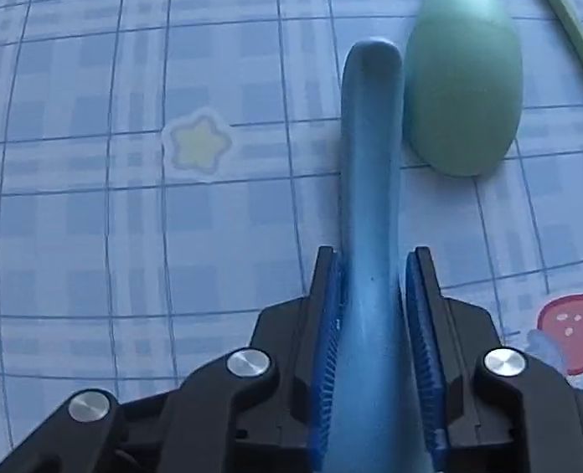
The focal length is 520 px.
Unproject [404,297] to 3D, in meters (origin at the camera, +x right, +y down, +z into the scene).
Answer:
(0.027, 0.015, 0.124)

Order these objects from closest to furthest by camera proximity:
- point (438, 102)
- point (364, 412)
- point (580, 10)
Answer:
point (364, 412) < point (438, 102) < point (580, 10)

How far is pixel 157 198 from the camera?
0.14 metres

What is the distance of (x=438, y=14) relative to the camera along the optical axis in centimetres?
13.1

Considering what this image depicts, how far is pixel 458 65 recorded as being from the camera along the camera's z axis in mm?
127

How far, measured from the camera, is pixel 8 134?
5.40 inches

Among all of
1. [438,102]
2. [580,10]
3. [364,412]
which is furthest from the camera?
[580,10]

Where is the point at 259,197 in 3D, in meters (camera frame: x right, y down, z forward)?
(-0.009, -0.010, 0.136)

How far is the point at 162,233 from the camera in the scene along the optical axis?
0.13 metres

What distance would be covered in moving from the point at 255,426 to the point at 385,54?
3.74 inches

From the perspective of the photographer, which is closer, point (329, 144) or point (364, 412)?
point (364, 412)

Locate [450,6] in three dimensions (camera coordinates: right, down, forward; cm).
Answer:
(4.4, -6.5, 13.1)

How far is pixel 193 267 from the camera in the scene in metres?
0.13

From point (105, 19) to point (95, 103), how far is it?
0.03 m

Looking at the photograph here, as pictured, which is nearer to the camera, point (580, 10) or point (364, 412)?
point (364, 412)

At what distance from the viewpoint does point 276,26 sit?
0.482 ft

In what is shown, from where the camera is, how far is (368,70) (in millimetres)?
127

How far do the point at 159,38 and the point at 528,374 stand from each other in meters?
0.13

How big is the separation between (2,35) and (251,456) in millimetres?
149

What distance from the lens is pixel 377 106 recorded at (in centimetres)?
12.8

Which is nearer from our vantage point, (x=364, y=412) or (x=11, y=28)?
(x=364, y=412)

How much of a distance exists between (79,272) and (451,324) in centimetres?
9.4

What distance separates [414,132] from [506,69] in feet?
0.10
